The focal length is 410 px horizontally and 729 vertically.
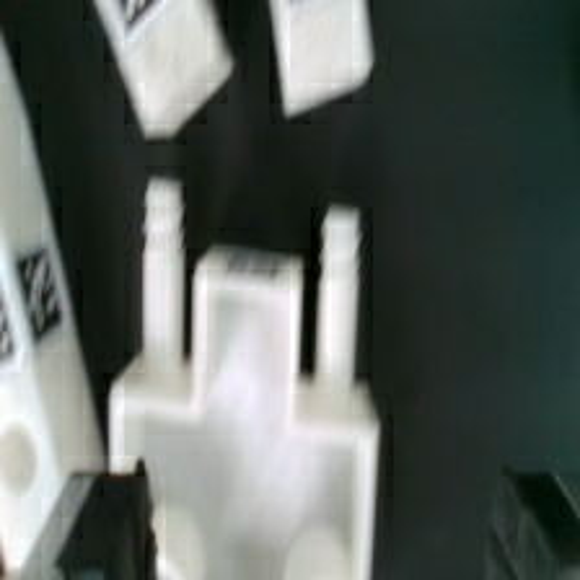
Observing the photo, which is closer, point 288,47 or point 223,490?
point 288,47

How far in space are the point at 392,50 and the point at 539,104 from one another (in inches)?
2.45

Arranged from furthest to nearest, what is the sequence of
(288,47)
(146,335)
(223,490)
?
(223,490), (146,335), (288,47)

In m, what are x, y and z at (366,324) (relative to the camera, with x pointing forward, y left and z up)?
(0.179, -0.032, -0.010)

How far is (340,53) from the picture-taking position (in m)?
0.142

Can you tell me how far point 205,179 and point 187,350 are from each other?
4.3 cm

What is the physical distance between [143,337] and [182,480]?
40 millimetres

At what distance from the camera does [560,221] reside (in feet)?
0.568

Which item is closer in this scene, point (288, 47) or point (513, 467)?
point (288, 47)

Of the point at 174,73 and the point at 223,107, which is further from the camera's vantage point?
the point at 223,107

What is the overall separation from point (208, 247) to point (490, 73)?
0.408 feet

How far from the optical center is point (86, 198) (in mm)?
176

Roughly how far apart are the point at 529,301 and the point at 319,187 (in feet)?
0.310

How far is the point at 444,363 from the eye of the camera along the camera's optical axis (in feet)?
0.591

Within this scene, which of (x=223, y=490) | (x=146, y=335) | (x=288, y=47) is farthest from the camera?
(x=223, y=490)

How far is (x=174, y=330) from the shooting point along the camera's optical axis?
0.166 m

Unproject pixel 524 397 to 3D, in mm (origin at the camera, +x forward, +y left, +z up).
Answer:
(181, -101, -28)

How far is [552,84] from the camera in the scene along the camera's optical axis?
0.551ft

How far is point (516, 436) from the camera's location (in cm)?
18.3

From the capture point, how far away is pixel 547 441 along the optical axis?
0.599ft

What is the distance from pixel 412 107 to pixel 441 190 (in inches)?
0.91

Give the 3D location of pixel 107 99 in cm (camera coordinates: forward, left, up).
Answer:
(17.2, 7.8, 4.4)

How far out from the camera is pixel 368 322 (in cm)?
17.9
